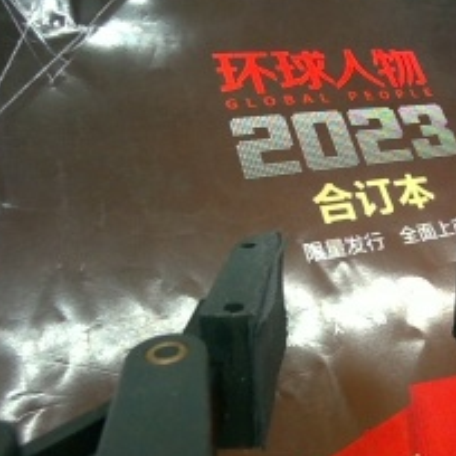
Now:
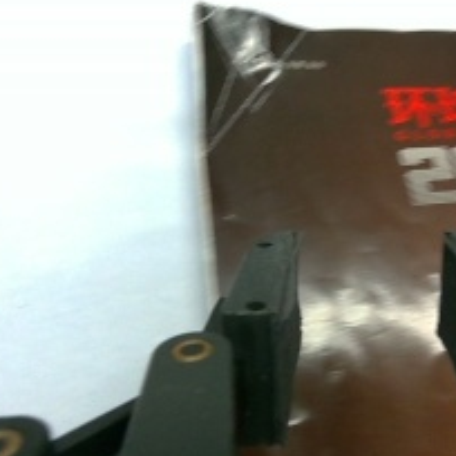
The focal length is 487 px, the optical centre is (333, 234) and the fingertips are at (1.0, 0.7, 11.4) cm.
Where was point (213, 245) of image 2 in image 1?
out of view
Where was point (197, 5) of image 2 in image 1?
out of view
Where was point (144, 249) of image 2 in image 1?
out of view
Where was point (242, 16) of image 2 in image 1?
out of view
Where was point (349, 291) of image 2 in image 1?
[162, 280]
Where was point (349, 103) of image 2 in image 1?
[171, 71]
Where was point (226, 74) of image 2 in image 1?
[18, 39]
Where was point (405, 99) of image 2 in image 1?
[238, 64]
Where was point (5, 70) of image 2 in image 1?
out of view
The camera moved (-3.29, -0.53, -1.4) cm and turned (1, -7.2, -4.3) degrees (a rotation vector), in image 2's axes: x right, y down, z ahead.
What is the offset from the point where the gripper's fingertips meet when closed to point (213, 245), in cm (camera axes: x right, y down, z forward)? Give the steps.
Match in image 1: out of view, so can't triangulate
Estimated depth: about 13.6 cm
Right of the camera = (x - centre x) * depth / focal length = (213 - 333) * 13.6 / 487 = -3.4 cm
Down from the camera = (y - centre y) * depth / focal length = (245 - 234) * 13.6 / 487 = 0.3 cm
From the fingertips = (right, down, depth) - fingertips = (-3.4, 0.3, 13.6) - (1.0, 0.7, 11.4) = (-4.4, -0.4, 2.2) cm
Between the fingers? no
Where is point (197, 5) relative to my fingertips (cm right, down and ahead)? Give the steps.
Match in image 1: out of view, so can't triangulate
Estimated depth: about 16.2 cm
Right of the camera = (x - centre x) * depth / focal length = (197 - 333) * 16.2 / 487 = -4.5 cm
Down from the camera = (y - centre y) * depth / focal length = (5 - 234) * 16.2 / 487 = -7.6 cm
From the fingertips = (right, down, depth) - fingertips = (-4.5, -7.6, 16.2) - (1.0, 0.7, 11.4) = (-5.5, -8.3, 4.8) cm
Between the fingers? no
